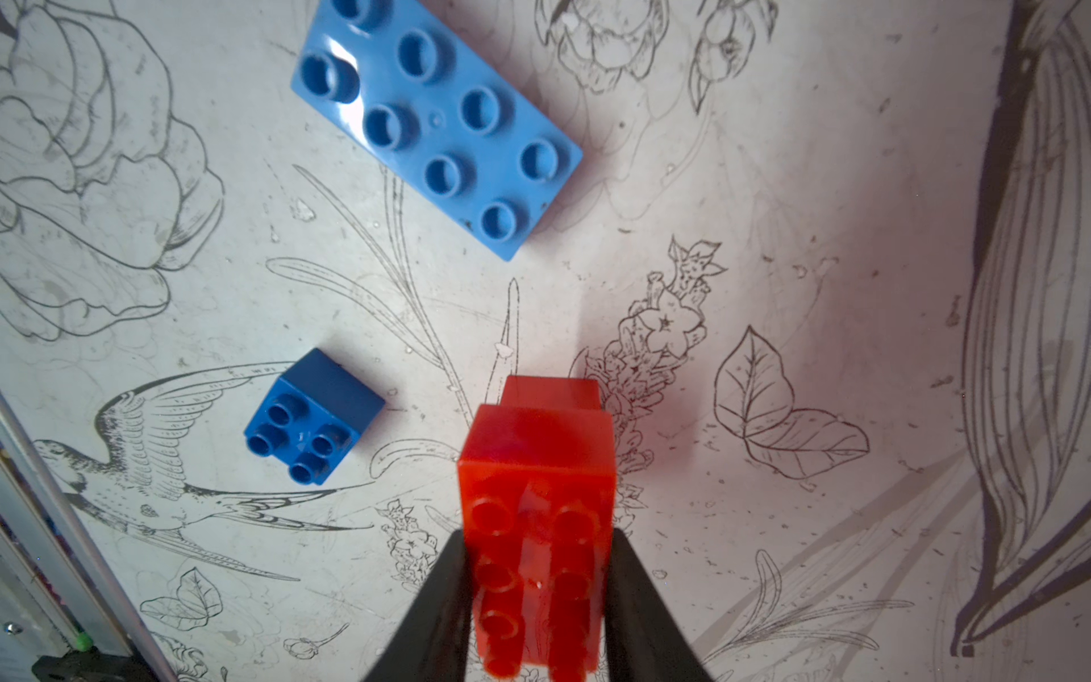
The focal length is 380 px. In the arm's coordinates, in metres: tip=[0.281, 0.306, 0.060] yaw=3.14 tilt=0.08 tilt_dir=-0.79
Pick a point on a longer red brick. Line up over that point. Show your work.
Longer red brick: pixel (533, 520)
Spot straight below the gripper: (538, 553)
Error right in the image ~ -0.001 m
Error up in the image ~ 0.020 m
Image right, in the arm's axes = (cos(yaw), sin(yaw)) = (cos(3.14), sin(3.14)) = (-1.000, 0.002)
Image up, in the arm's axes = (-sin(yaw), cos(yaw)) = (-0.002, -1.000)
Move = error right * image right + error up * image up = -0.001 * (-1.000, 0.002) + 0.020 * (-0.002, -1.000) = (0.001, -0.020) m
New position = tip + move = (0.281, 0.306) + (0.001, -0.020) = (0.282, 0.286) m
Distance to move = sqrt(0.001**2 + (-0.020)**2) = 0.02002 m
Lined up already (within 0.02 m)? 0.02002 >= 0.02, so no
